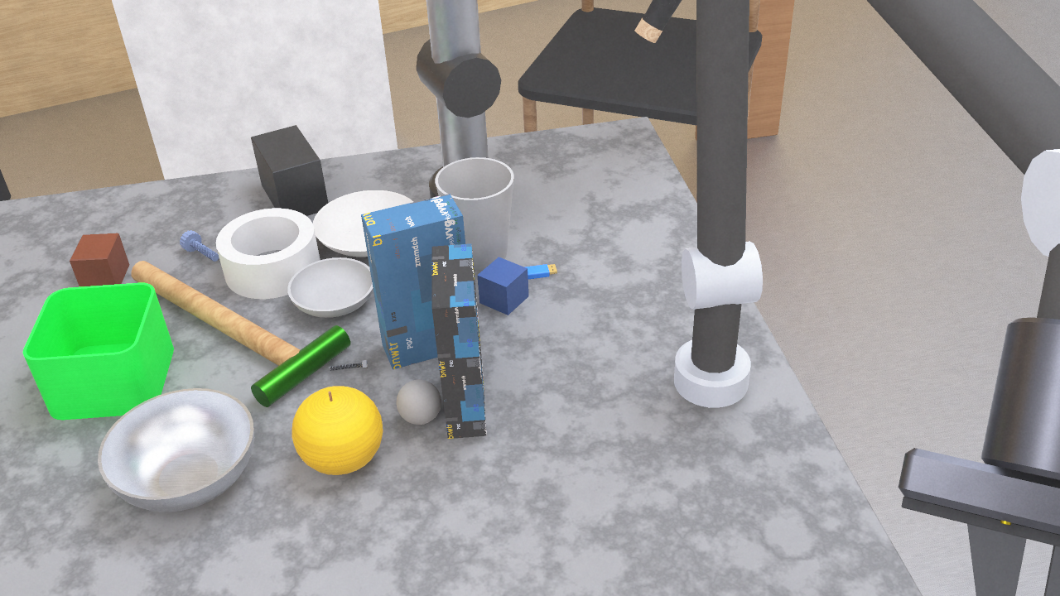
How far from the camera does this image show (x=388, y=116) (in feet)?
8.513

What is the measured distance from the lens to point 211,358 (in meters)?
1.114

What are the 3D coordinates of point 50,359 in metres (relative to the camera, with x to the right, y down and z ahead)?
(-0.449, 0.058, 1.001)

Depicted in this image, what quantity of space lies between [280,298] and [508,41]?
7.786 ft

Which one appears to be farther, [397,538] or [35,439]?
[35,439]

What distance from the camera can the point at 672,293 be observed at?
1.169 m

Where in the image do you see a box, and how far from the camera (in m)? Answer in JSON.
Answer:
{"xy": [290, 170], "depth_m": 1.266}

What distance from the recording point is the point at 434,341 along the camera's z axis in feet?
3.563

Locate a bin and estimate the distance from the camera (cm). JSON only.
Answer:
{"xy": [99, 332], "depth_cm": 112.0}

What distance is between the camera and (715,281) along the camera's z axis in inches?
37.07

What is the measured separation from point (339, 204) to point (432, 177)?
0.385ft

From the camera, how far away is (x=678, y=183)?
4.393 feet

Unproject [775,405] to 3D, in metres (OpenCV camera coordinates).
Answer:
(0.236, 0.103, 1.030)

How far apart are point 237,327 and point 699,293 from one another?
486 mm

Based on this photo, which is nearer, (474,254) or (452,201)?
(452,201)

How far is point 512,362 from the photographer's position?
1091 mm

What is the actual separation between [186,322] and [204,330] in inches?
1.06

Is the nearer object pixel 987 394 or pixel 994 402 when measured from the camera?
pixel 994 402

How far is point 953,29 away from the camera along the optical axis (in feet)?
1.982
